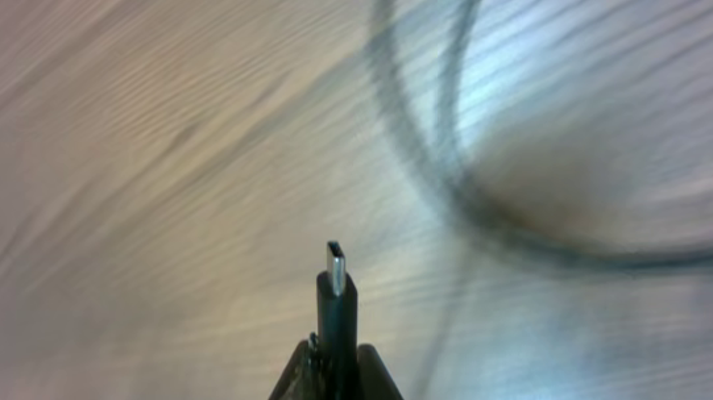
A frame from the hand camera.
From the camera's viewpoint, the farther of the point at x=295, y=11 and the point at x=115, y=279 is the point at x=115, y=279.
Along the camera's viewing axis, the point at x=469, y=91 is 0.214 m out.
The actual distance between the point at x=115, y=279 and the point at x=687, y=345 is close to 0.356 m.
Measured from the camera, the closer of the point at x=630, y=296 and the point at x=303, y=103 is the point at x=630, y=296.
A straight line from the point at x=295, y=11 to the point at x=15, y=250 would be 0.315 m long.
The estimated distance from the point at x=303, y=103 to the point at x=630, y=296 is 0.194 m.
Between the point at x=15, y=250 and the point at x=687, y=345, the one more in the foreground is the point at x=687, y=345.
